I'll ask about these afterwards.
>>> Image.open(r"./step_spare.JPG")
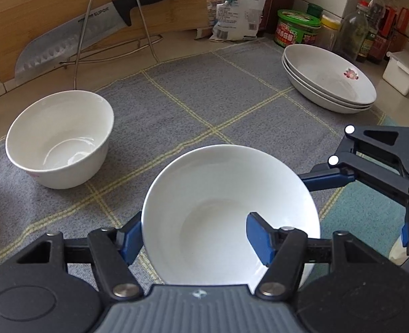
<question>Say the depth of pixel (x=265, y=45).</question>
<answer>48.5 centimeters</answer>
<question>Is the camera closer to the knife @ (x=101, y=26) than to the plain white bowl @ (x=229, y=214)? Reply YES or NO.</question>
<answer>NO</answer>
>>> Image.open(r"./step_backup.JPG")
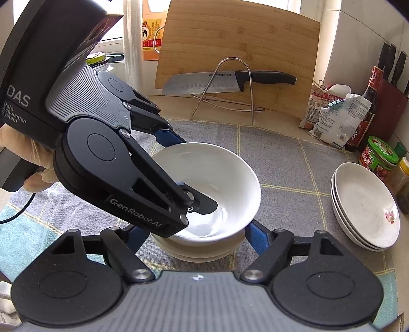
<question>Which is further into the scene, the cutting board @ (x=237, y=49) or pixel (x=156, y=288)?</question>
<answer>the cutting board @ (x=237, y=49)</answer>
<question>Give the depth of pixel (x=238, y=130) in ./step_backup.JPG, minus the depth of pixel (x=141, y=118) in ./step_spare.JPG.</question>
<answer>10.5 centimeters</answer>
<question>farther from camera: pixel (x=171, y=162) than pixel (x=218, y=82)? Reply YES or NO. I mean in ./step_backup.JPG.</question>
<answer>NO</answer>
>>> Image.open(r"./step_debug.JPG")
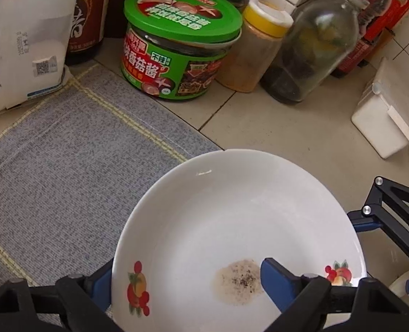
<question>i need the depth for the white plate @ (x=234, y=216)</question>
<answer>17.7 centimeters</answer>
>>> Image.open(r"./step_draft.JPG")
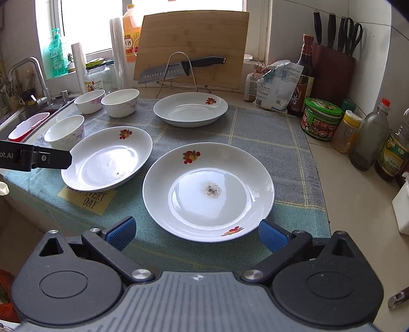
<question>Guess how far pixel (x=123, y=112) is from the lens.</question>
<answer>45.6 centimeters</answer>
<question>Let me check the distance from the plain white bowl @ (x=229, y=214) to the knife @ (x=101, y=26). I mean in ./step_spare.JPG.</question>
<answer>29.8 centimeters</answer>
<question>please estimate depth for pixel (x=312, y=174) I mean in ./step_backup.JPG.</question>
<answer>31.6 centimeters</answer>
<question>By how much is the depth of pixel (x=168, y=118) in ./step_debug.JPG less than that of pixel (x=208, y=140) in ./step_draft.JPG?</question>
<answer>15.2 centimeters</answer>
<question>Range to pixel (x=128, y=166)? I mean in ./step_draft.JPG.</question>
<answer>32.9 centimeters</answer>
